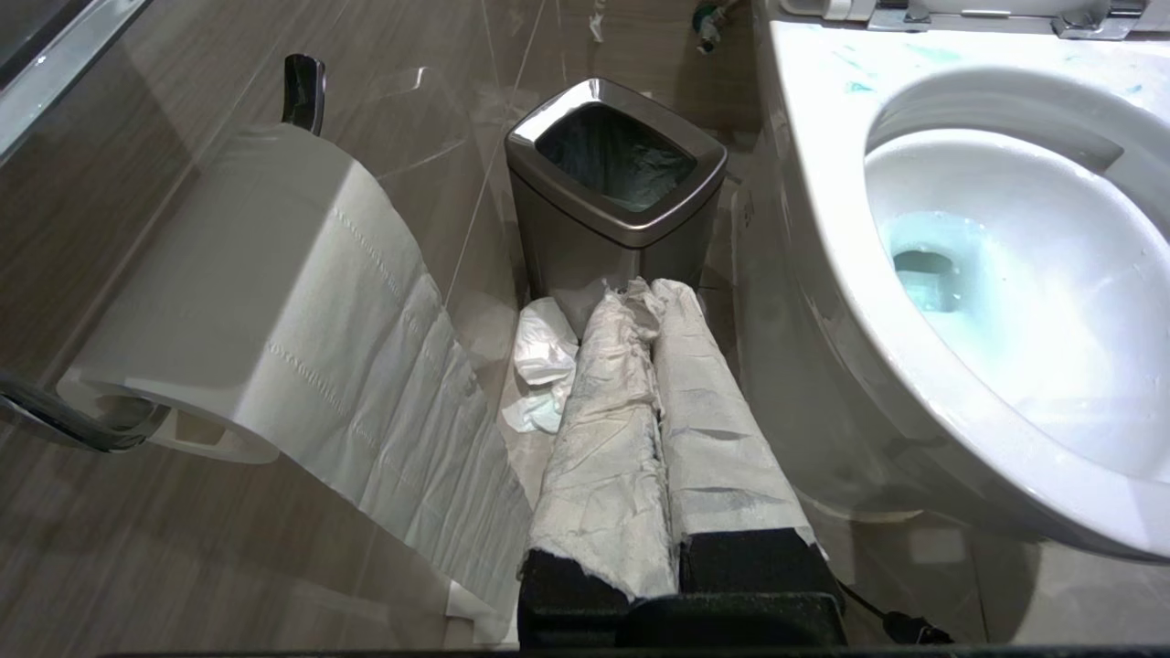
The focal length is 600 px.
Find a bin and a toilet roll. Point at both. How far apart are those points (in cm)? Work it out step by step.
Bin: pixel (615, 167), depth ≈ 79.1 cm
Toilet roll: pixel (274, 330), depth ≈ 19.3 cm
Gap across the image ≈ 25.9 cm
Depth gap = 79.1 - 19.3 = 59.8 cm
Straight-line distance = sqrt(gap across the image^2 + depth gap^2) = sqrt(25.9^2 + 59.8^2) = 65.2 cm
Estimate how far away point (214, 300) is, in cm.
18.9
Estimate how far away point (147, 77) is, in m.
0.24
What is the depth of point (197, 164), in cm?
27.2
